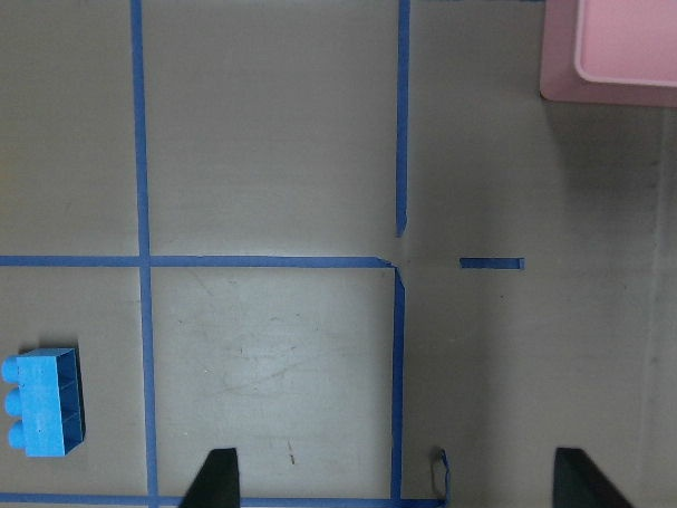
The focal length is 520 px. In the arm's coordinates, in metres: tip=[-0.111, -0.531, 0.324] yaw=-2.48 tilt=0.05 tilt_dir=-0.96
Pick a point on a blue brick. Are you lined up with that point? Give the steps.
Blue brick: pixel (45, 400)
Where the gripper would land: (375, 309)
Error right in the image ≈ -0.302 m
Error up in the image ≈ -0.072 m
Image right, in the arm's axes = (cos(yaw), sin(yaw)) = (cos(-2.48), sin(-2.48)) = (-0.789, -0.614)
Image up, in the arm's axes = (-sin(yaw), cos(yaw)) = (0.614, -0.789)
Move = error right × image right + error up × image up = -0.302 × (-0.789, -0.614) + (-0.072) × (0.614, -0.789) = (0.194, 0.242) m
Target = tip + move = (-0.111, -0.531) + (0.194, 0.242) = (0.083, -0.289) m
Length of the move = √(0.194² + 0.242²) = 0.310 m
Lined up (within 0.02 m)? 0.310 ≥ 0.02, so no
